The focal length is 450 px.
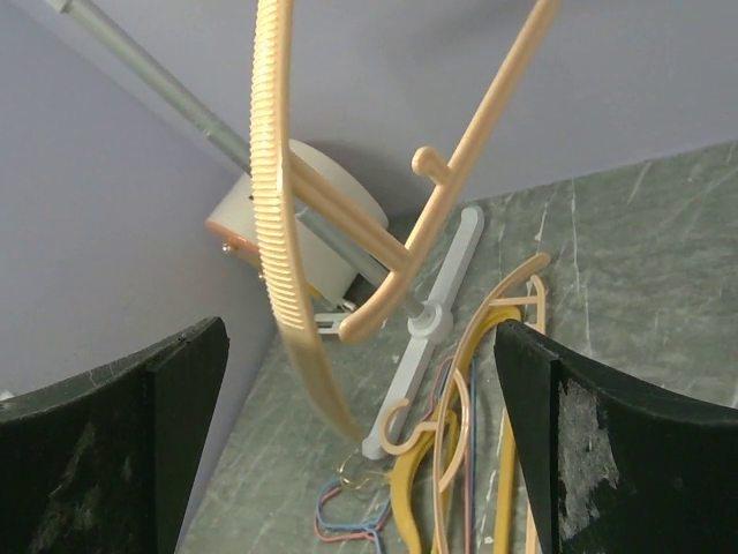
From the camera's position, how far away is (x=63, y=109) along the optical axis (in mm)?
686

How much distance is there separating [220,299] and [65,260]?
25.2 centimetres

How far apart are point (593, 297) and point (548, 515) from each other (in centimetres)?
43.8

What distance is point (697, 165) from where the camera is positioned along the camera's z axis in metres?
0.50

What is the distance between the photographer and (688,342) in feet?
1.35

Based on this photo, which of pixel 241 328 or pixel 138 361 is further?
pixel 241 328

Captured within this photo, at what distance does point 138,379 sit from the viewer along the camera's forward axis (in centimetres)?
9.5

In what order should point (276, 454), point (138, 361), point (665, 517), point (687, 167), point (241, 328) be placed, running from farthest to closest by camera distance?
1. point (241, 328)
2. point (276, 454)
3. point (687, 167)
4. point (138, 361)
5. point (665, 517)

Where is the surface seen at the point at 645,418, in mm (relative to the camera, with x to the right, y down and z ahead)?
(41, 22, 69)

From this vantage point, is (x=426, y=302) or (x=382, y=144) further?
(x=382, y=144)

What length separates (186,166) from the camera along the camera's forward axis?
0.81 meters

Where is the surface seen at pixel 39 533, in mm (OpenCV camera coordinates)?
(-50, 38, 67)

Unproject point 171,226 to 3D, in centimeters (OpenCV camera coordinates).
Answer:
(-35.8, -8.1, 78.3)

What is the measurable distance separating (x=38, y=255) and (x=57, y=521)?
2.379 feet

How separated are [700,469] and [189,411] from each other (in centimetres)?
11.0

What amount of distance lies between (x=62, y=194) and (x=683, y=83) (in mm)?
819

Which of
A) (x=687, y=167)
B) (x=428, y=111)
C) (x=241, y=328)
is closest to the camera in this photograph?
(x=687, y=167)

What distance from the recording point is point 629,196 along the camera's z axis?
53.4 centimetres

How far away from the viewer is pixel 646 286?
1.520ft

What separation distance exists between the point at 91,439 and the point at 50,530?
0.01 metres

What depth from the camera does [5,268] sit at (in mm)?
616

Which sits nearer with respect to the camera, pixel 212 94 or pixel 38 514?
pixel 38 514

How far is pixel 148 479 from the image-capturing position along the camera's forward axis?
9.6cm
